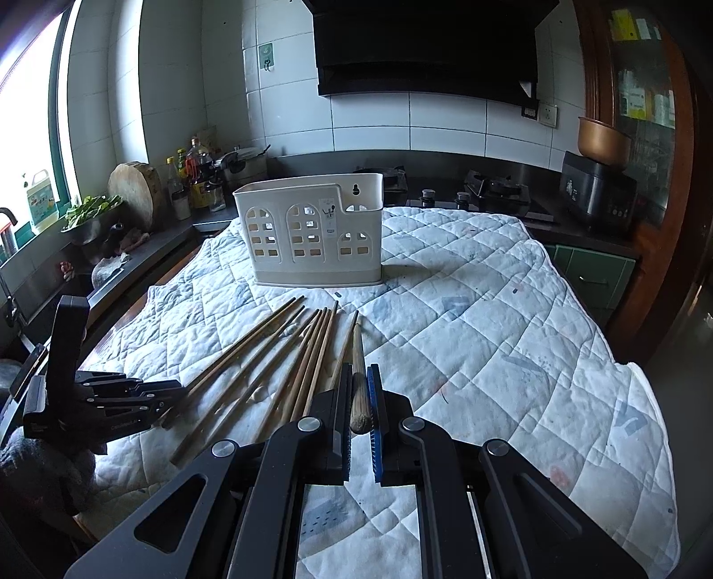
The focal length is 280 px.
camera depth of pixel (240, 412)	0.223 m
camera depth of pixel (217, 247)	0.528 m
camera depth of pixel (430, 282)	0.375 m
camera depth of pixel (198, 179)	0.825 m
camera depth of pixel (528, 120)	0.792 m
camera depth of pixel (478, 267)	0.402 m
